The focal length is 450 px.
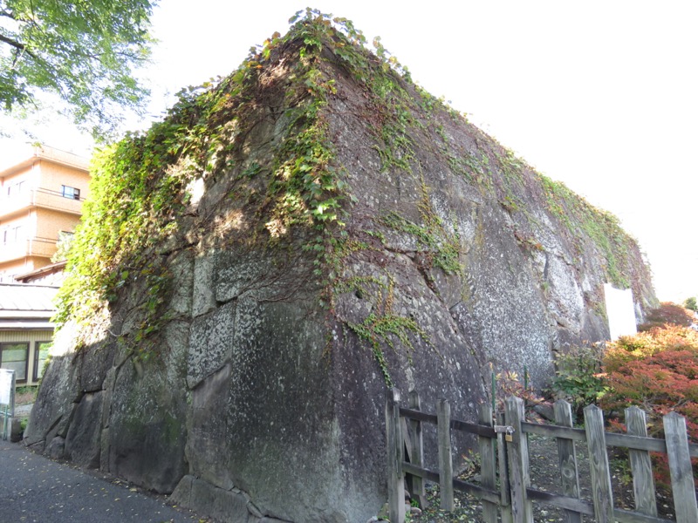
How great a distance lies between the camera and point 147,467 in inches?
211

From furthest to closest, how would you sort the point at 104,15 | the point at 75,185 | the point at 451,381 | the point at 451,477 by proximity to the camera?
the point at 75,185 > the point at 104,15 > the point at 451,381 > the point at 451,477

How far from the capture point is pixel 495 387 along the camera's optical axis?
6.01m

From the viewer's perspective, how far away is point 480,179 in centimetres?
810

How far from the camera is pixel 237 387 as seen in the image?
15.2ft

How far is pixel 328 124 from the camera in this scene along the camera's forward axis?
16.5ft

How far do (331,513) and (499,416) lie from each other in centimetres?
160

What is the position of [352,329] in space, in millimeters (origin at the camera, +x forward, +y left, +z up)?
(4336, -29, -652)

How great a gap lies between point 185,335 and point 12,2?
18.3 ft

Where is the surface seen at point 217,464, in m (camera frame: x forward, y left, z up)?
(4.64, 1.35, -2.09)

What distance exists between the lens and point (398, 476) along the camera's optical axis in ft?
12.6

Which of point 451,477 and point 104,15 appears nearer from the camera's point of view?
point 451,477

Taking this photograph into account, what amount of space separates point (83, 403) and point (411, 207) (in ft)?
18.4

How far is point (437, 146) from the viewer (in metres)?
7.22

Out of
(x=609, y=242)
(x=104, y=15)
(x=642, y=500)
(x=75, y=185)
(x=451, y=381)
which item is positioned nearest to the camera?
(x=642, y=500)

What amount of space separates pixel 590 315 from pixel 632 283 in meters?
6.71

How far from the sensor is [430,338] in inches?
202

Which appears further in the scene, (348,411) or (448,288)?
(448,288)

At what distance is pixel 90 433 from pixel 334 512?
4.43 m

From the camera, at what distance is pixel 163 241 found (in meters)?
6.32

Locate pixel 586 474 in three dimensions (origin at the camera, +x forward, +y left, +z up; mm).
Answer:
(4703, -2487, -2231)

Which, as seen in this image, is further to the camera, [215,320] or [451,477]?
[215,320]

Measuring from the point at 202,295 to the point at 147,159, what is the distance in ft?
9.83
